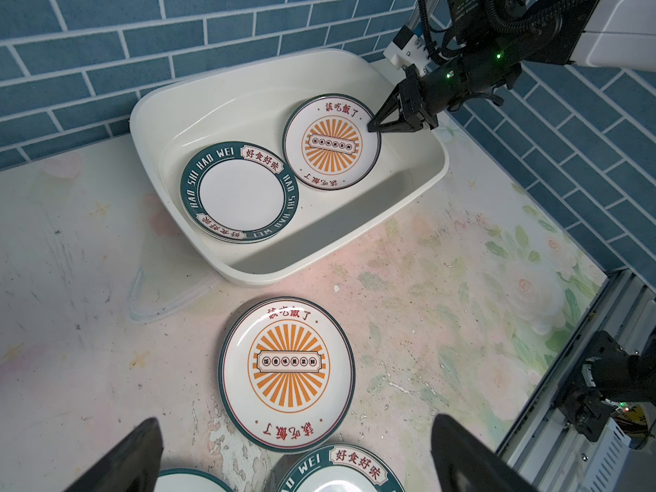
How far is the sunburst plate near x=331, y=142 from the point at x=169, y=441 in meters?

0.496 m

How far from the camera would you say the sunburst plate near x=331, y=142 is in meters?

0.534 m

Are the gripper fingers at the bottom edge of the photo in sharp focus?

They look blurry and out of focus.

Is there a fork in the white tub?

No, there is no fork in the tub.

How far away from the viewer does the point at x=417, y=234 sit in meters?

0.538 m

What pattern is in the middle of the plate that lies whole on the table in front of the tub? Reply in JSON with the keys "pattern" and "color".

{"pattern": "sunburst rays", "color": "orange"}

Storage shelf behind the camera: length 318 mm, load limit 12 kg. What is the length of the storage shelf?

318 mm

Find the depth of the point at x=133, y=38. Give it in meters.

0.376 m

